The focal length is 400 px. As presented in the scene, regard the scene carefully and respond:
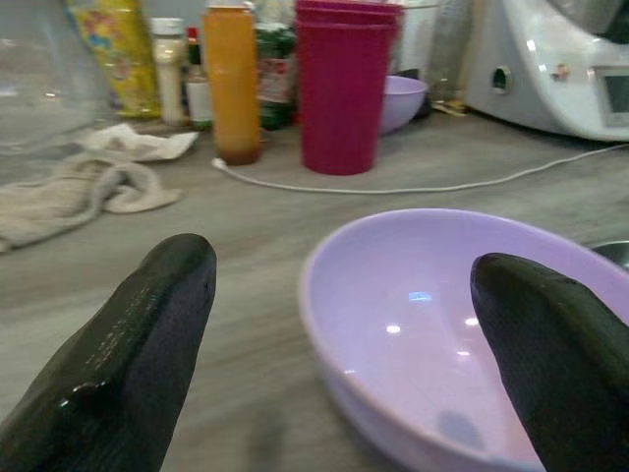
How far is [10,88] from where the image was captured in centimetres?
48.9

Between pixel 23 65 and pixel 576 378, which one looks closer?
pixel 576 378

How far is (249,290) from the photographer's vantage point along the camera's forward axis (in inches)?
9.90

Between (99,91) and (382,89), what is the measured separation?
40.0 centimetres

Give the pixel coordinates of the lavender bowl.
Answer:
(463, 324)

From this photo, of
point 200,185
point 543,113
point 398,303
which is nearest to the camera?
point 398,303

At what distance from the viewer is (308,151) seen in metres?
0.428

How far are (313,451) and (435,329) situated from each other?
8.5cm

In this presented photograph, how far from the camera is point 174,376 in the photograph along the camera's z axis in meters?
0.075

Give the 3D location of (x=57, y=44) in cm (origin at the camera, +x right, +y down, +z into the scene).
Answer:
(-33.1, -24.2, 49.9)

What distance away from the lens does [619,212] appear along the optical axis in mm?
367

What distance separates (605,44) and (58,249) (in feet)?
2.260

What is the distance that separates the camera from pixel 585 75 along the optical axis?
515mm

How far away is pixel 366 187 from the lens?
1.316 feet

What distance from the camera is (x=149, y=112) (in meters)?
0.556

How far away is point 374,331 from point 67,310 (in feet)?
0.597

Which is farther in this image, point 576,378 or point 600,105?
point 600,105

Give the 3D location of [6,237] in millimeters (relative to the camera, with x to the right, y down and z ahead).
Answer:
(-222, 2, 279)
